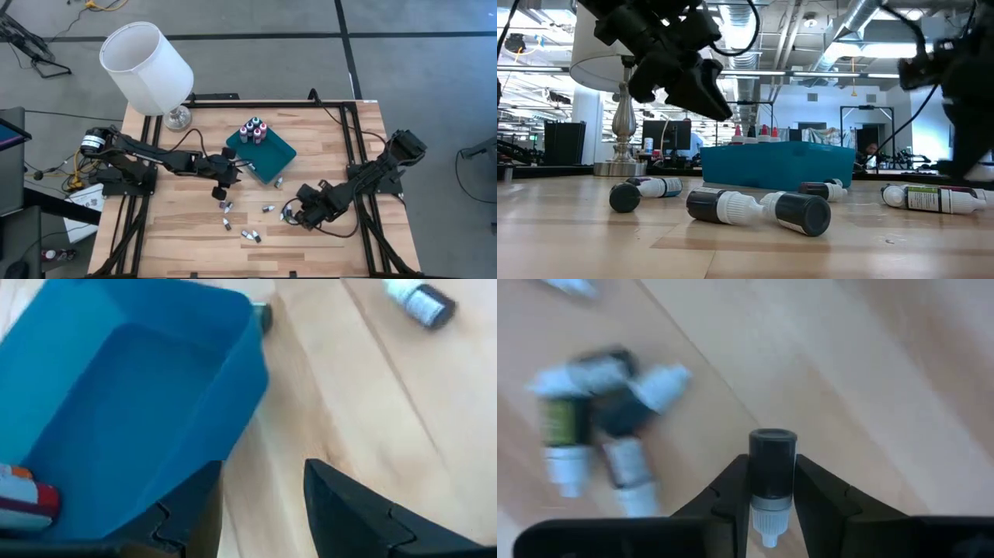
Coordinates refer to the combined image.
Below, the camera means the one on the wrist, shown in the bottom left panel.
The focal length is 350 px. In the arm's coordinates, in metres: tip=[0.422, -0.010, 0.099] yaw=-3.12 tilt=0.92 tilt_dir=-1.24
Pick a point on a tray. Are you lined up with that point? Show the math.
Tray: pixel (147, 381)
Where the gripper would land, going straight down: (318, 533)
Error right in the picture ~ -0.119 m
Error up in the picture ~ 0.123 m
Picture right, in the arm's axes = (cos(yaw), sin(yaw)) = (cos(-3.12), sin(-3.12)) = (-1.000, -0.022)
Picture up, in the arm's axes = (-sin(yaw), cos(yaw)) = (0.022, -1.000)
Move = error right * picture right + error up * picture up = -0.119 * (-1.000, -0.022) + 0.123 * (0.022, -1.000) = (0.122, -0.120) m
Target = tip + move = (0.422, -0.010) + (0.122, -0.120) = (0.544, -0.130) m
Length of the move = sqrt(0.122**2 + (-0.120)**2) = 0.171 m
Lined up (within 0.02 m)? 0.171 >= 0.02, so no
